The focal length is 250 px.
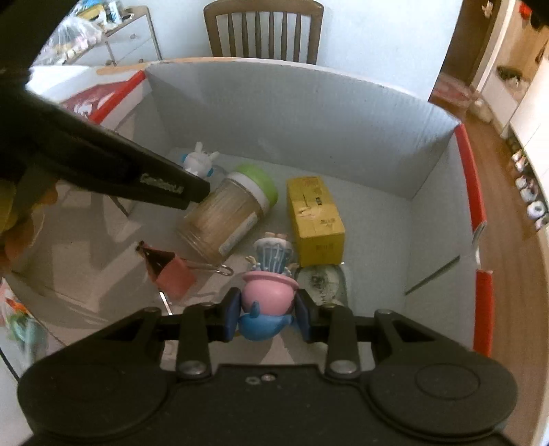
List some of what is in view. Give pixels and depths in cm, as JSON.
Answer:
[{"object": "yellow carton", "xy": [316, 220], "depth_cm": 17.3}, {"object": "red binder clip", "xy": [170, 269], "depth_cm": 15.8}, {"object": "green lid", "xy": [262, 182], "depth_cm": 19.5}, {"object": "box", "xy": [309, 113], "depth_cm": 19.3}]

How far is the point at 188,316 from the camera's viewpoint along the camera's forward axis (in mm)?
83

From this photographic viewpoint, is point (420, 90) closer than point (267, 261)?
No

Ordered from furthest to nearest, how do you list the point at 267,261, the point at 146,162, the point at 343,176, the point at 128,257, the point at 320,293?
the point at 343,176 > the point at 128,257 > the point at 320,293 > the point at 267,261 > the point at 146,162

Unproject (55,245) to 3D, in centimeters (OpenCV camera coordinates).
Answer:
(-16.4, 0.9, 14.6)

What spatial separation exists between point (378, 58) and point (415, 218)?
0.982 meters

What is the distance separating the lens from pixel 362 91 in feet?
0.523

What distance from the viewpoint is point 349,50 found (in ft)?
2.671

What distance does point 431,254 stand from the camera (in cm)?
16.0

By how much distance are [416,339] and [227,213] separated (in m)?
0.151

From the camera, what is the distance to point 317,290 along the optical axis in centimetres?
18.2

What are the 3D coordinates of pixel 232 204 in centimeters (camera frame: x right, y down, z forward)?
(-2.7, -2.2, 18.9)

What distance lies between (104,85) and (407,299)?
610 mm

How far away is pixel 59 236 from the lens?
149mm

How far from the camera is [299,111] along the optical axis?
19.4cm

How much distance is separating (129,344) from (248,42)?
3.787 feet

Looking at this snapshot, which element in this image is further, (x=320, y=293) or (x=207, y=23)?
(x=207, y=23)

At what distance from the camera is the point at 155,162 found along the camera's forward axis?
0.292ft
